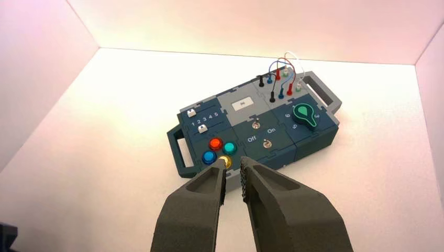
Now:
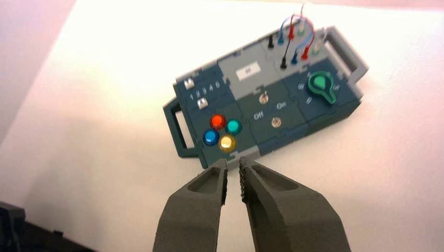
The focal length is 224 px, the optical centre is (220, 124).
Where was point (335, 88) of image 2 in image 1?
[316, 116]
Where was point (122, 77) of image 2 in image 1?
[129, 112]
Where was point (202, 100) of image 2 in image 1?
[202, 125]
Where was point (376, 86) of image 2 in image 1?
[352, 120]
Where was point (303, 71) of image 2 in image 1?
[289, 103]
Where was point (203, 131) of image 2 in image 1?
[202, 152]
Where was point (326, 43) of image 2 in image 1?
[307, 84]
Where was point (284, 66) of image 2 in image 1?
[272, 100]
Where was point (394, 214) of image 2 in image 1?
[382, 233]
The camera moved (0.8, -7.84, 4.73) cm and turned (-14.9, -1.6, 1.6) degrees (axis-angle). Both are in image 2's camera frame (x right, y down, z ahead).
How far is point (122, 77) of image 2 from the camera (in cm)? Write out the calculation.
Same point in image 1: (129, 112)
Lens distortion: small
With the camera's turn undone = (129, 112) rotated by (14.9, 1.6, -1.6) degrees = (131, 54)
Disparity in y = 54 − 77 = -23 px
Pixels from centre = 54 − 124 = -70 px
Depth = (focal length × move down − pixels from centre × move ahead) / disparity = (224 × (-7.84) − (-70) × 4.73) / (-23) = (-1756.16 − (-331.1)) / (-23) = -1425.06 / (-23) = 62.0 cm
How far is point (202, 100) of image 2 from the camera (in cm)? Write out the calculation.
Same point in image 1: (202, 125)
Lens distortion: small
With the camera's turn undone = (202, 125) rotated by (14.9, 1.6, -1.6) degrees = (207, 66)
Disparity in y = 66 − 100 = -34 px
Pixels from centre = 66 − 124 = -58 px
Depth = (focal length × move down − pixels from centre × move ahead) / disparity = (224 × (-7.84) − (-58) × 4.73) / (-34) = (-1756.16 − (-274.34)) / (-34) = -1481.82 / (-34) = 43.6 cm
